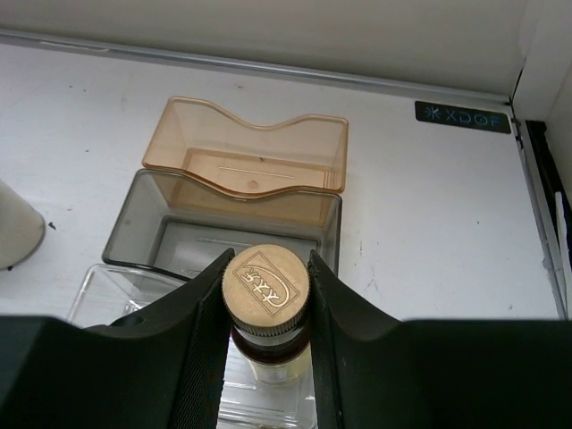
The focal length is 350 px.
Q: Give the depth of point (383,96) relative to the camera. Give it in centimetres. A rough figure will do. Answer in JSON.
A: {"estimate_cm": 42}
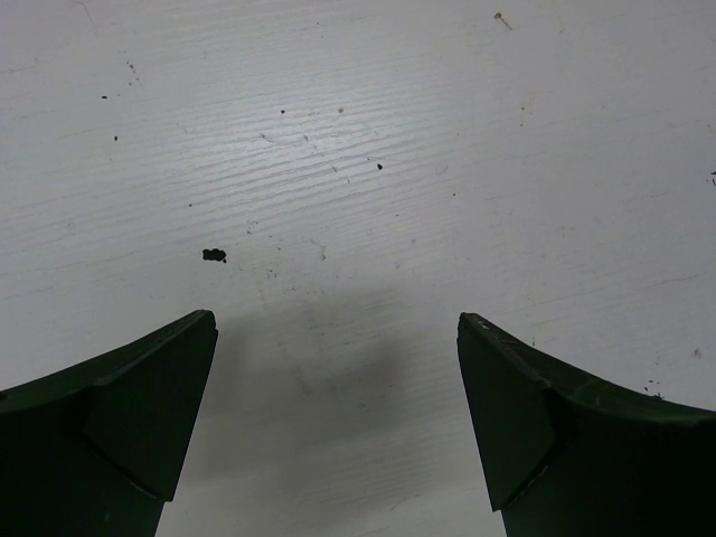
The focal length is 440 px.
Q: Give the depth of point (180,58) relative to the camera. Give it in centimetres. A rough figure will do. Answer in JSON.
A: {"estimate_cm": 19}
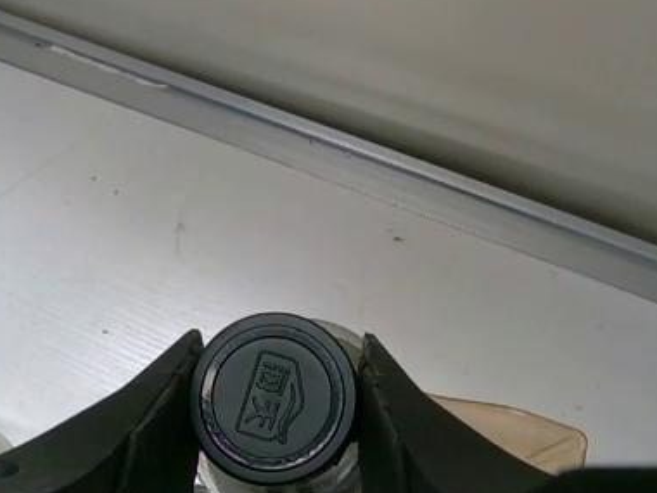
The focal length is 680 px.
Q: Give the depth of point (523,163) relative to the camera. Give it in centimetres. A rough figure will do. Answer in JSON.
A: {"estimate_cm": 44}
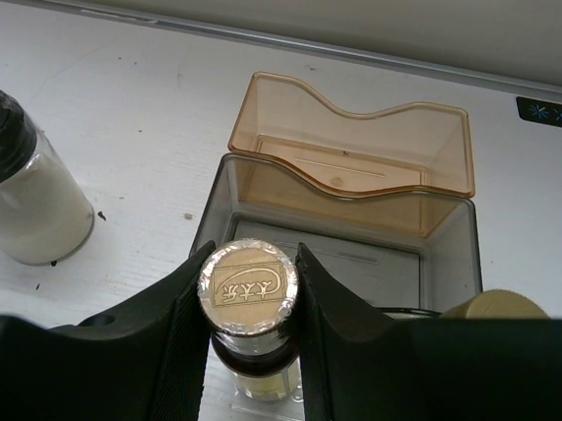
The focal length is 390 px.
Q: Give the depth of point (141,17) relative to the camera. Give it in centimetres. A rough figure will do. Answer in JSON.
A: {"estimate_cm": 45}
